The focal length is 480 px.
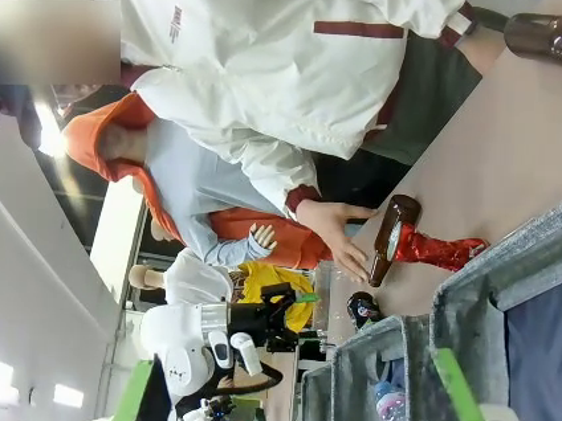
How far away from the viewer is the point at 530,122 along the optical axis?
508 millimetres

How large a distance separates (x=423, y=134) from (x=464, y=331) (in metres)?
0.47

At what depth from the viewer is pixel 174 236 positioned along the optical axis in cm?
156.3

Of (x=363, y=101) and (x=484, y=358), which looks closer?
(x=484, y=358)

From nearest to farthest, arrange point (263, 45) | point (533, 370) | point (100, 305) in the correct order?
point (533, 370) → point (263, 45) → point (100, 305)

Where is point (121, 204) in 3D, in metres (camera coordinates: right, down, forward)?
(-1.547, -0.069, 4.480)

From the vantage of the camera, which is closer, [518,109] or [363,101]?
[518,109]

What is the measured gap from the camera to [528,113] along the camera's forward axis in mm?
514

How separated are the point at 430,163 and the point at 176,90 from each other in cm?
46.9

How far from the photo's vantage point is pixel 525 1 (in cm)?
132.6

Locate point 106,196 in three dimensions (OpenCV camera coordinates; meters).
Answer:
(-1.687, -0.148, 4.445)

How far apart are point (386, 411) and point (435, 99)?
0.55 metres

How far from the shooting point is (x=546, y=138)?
47.4 cm

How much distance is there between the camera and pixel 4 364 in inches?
106.88

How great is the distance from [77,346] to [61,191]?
4.900 feet

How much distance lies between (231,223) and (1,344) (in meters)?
2.23

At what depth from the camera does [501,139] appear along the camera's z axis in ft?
1.88

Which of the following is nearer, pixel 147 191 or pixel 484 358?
pixel 484 358

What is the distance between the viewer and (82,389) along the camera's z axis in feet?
13.89

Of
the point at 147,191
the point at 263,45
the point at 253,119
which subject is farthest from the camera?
the point at 147,191

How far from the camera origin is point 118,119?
4.330ft

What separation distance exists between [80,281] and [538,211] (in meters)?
4.43

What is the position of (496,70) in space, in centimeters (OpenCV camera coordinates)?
(29.6, -19.6, 59.9)
